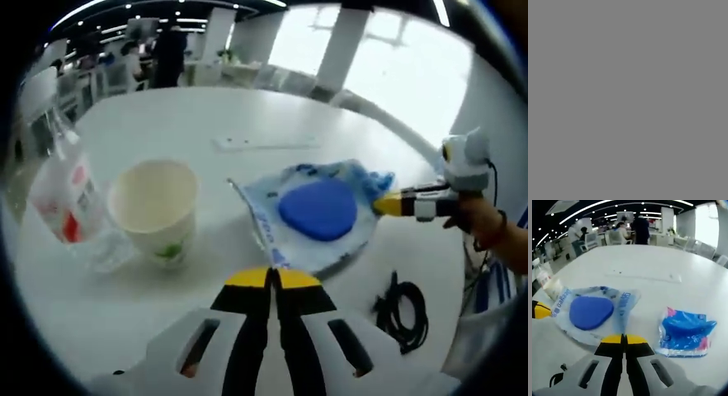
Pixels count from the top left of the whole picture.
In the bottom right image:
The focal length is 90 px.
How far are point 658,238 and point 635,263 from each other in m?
2.593

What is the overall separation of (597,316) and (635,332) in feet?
0.271

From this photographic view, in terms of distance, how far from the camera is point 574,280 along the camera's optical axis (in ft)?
1.046

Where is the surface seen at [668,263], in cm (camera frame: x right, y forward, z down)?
(20.2, 38.6, -17.6)

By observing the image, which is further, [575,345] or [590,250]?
[590,250]

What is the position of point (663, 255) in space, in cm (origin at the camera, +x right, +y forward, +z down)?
(21.2, 46.8, -26.1)

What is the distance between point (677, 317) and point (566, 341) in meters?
0.260

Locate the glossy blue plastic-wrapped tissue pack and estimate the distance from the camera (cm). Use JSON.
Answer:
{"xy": [685, 332], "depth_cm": 12.6}

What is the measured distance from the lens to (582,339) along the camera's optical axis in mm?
134

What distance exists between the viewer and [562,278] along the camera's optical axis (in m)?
0.358

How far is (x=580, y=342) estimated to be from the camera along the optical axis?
0.469ft

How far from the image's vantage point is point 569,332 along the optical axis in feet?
0.456

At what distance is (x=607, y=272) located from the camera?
33.4 centimetres

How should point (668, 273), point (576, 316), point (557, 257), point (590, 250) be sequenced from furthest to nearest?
point (557, 257)
point (590, 250)
point (668, 273)
point (576, 316)

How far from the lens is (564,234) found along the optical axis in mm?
2680

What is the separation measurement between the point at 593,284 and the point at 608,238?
336.5 centimetres

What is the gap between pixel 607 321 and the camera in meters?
0.168

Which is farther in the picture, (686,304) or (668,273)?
(668,273)
